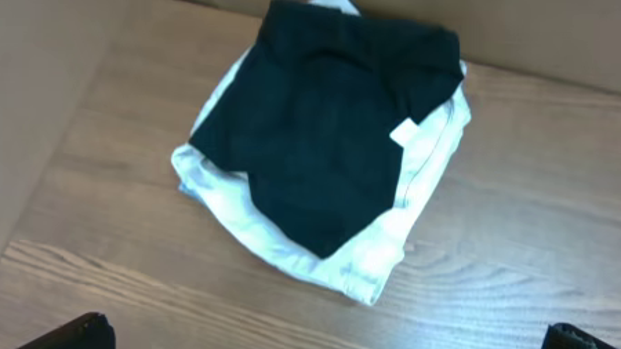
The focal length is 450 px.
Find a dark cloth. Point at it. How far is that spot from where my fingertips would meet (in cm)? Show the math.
Where the fingertips would meet: at (325, 339), depth ≈ 9.5 cm
Dark cloth: at (342, 73), depth ≈ 47.8 cm
Forward = object depth - fingertip depth = 47.8 - 9.5 = 38.3 cm
Right of the fingertips ≈ 1.5 cm
Down from the fingertips ≈ -14.7 cm
Distance = sqrt(forward^2 + right^2 + down^2) = sqrt(38.3^2 + 1.5^2 + (-14.7)^2) = 41.1 cm
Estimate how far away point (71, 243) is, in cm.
53.7
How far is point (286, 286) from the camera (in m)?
0.51
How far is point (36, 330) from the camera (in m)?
0.51
